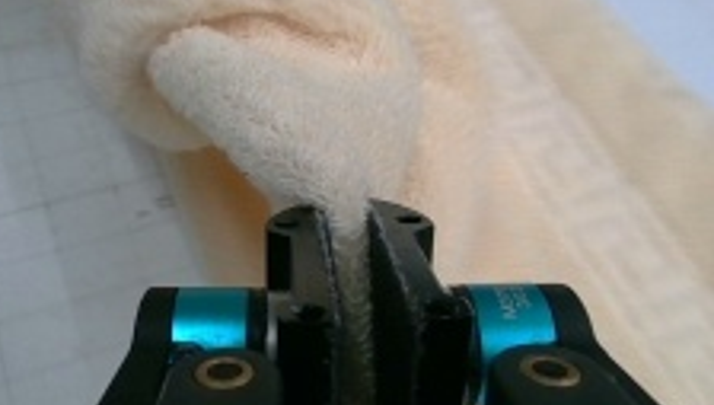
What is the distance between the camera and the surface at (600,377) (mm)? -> 71
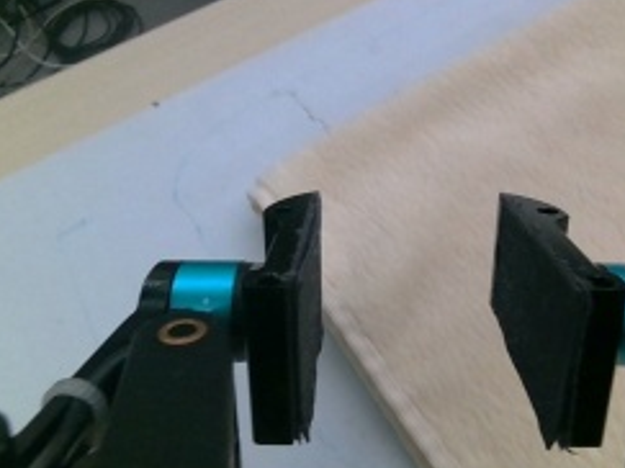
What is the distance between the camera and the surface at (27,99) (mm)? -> 314
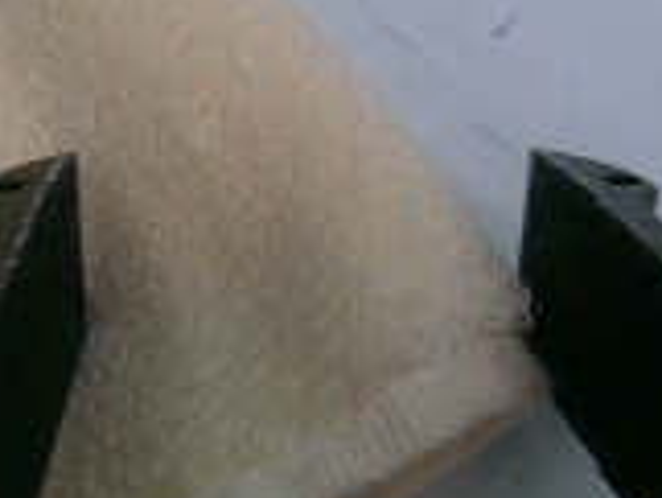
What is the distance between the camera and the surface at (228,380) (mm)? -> 92
